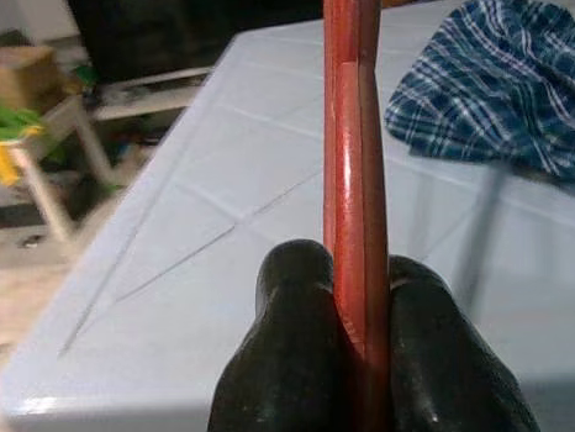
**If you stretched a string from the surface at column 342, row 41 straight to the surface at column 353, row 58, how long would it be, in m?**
Around 0.005 metres.

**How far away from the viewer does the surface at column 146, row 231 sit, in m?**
Around 0.327 metres.

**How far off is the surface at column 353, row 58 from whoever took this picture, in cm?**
Around 10.5 centimetres.

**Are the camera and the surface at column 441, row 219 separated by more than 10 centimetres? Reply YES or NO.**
YES.

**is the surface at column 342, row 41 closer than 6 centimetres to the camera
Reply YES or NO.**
NO.

